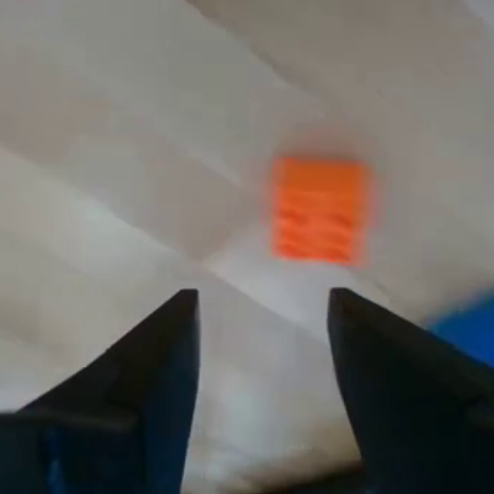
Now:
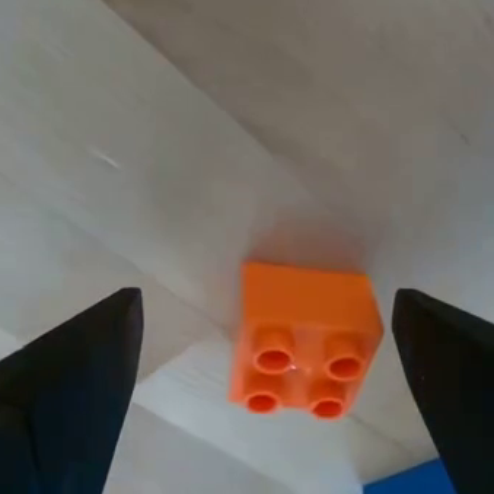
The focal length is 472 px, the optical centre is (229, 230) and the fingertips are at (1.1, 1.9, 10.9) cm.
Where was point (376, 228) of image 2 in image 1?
[362, 125]
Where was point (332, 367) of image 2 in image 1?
[338, 225]
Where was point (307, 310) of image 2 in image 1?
[320, 188]
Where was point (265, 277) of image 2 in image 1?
[292, 168]
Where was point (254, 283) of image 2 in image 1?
[284, 172]
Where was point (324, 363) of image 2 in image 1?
[333, 223]
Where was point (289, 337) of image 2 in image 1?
[308, 206]
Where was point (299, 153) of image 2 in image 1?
[309, 80]
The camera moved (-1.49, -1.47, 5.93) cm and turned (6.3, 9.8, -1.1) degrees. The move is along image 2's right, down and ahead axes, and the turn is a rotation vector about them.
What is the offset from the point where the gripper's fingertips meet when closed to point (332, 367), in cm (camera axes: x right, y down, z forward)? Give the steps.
Match in image 1: (338, 225)
Lens distortion: small
Corrected for the turn = (338, 225) rotated by (-6.3, -9.8, 1.1) degrees = (255, 278)
Parallax in y = 278 - 367 = -89 px
Pixels from centre = 278 - 230 = 48 px
Depth = (focal length * move down - pixels from centre * move ahead) / parallax = (472 * (-1.47) - 48 * 5.93) / (-89) = (-693.84 - 284.64) / (-89) = -978.48 / (-89) = 11.0 cm
Right of the camera = (x - centre x) * depth / focal length = (332 - 229) * 11.0 / 472 = 2.4 cm
Down from the camera = (y - centre y) * depth / focal length = (367 - 230) * 11.0 / 472 = 3.2 cm
Offset = (right, down, depth) - fingertips = (2.4, 3.2, 11.0) - (1.1, 1.9, 10.9) = (1.3, 1.3, 0.1) cm
Between the fingers? maybe
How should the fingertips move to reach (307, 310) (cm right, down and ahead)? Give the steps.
Match in image 1: (320, 188)
Lens distortion: small
Corrected for the turn = (320, 188) rotated by (-6.3, -9.8, 1.1) degrees = (238, 241)
Parallax in x = 238 - 307 = -69 px
Pixels from centre = 238 - 229 = 9 px
Depth = (focal length * move right - pixels from centre * move ahead) / parallax = (472 * (-1.49) - 9 * 5.93) / (-69) = (-703.28 - 53.37) / (-69) = -756.65 / (-69) = 11.0 cm
Right of the camera = (x - centre x) * depth / focal length = (307 - 229) * 11.0 / 472 = 1.8 cm
Down from the camera = (y - centre y) * depth / focal length = (310 - 230) * 11.0 / 472 = 1.9 cm
Offset = (right, down, depth) - fingertips = (1.8, 1.9, 11.0) - (1.1, 1.9, 10.9) = (0.7, 0.0, 0.1) cm
Between the fingers? yes
